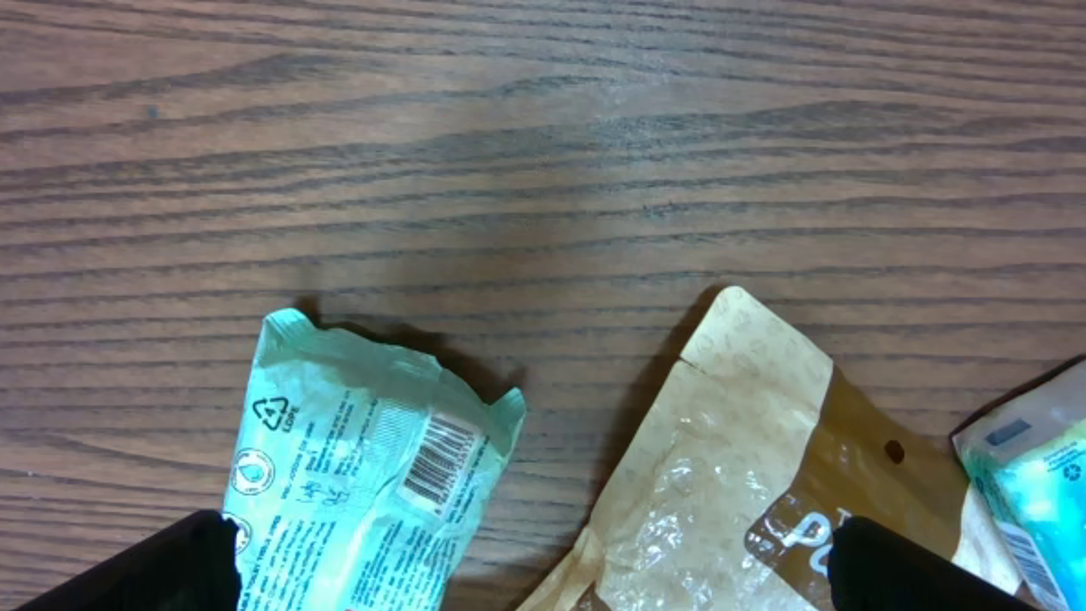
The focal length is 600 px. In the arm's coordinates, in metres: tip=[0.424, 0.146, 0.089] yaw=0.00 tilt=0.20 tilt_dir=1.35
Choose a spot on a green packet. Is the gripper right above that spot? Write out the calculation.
Green packet: at (375, 443)
Where the gripper would land: (534, 370)
Error right in the image ≈ -0.045 m
Error up in the image ≈ -0.014 m
Image right, in the arm's axes = (cos(yaw), sin(yaw)) = (cos(0.00), sin(0.00)) = (1.000, 0.000)
Image up, in the arm's axes = (-sin(yaw), cos(yaw)) = (0.000, 1.000)
Move = error right · image right + error up · image up = -0.045 · (1.000, 0.000) + (-0.014) · (0.000, 1.000) = (-0.045, -0.014) m
New position = tip + move = (0.424, 0.146) + (-0.045, -0.014) = (0.379, 0.132) m
Length of the move = √((-0.045)² + (-0.014)²) = 0.047 m
Lined up (within 0.02 m)? 0.047 ≥ 0.02, so no
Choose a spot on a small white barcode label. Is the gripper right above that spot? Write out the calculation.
Small white barcode label: at (452, 437)
Where the gripper would land: (534, 370)
Error right in the image ≈ -0.023 m
Error up in the image ≈ -0.014 m
Image right, in the arm's axes = (cos(yaw), sin(yaw)) = (cos(0.00), sin(0.00)) = (1.000, 0.000)
Image up, in the arm's axes = (-sin(yaw), cos(yaw)) = (0.000, 1.000)
Move = error right · image right + error up · image up = -0.023 · (1.000, 0.000) + (-0.014) · (0.000, 1.000) = (-0.023, -0.014) m
New position = tip + move = (0.424, 0.146) + (-0.023, -0.014) = (0.401, 0.132) m
Length of the move = √((-0.023)² + (-0.014)²) = 0.027 m
Lined up (within 0.02 m)? 0.027 ≥ 0.02, so no
